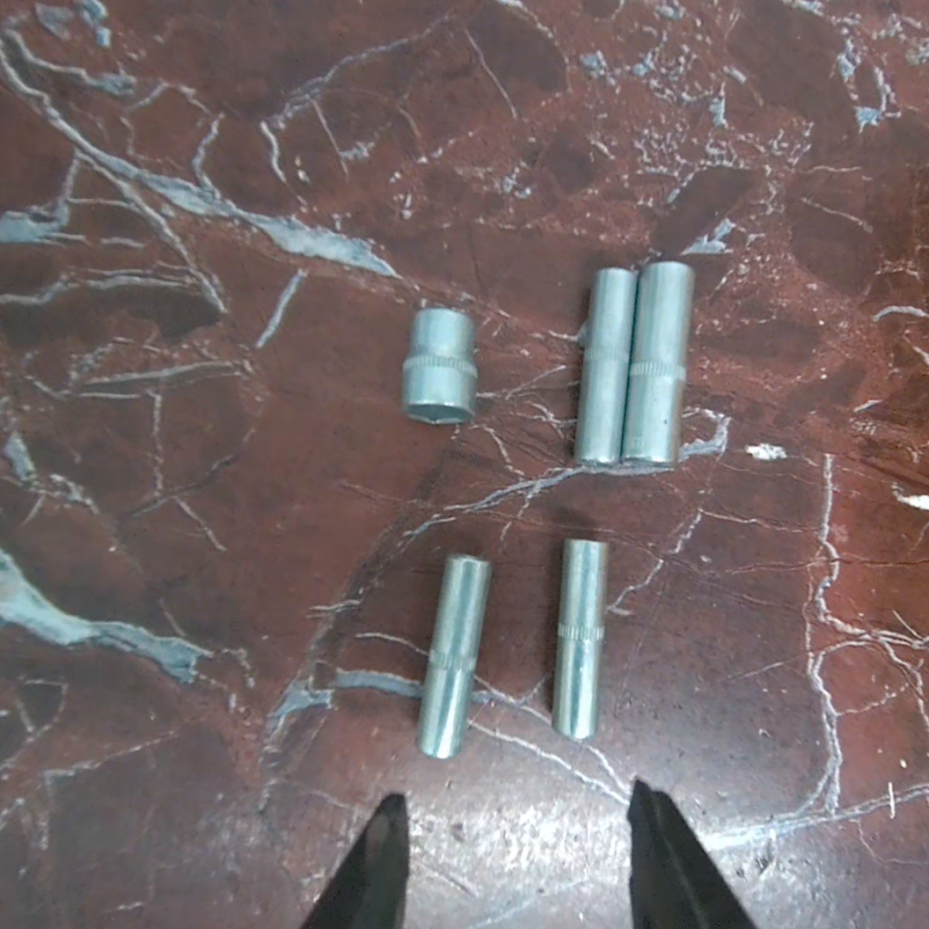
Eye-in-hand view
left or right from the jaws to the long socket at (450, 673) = Left.
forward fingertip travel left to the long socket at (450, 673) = 4.6 centimeters.
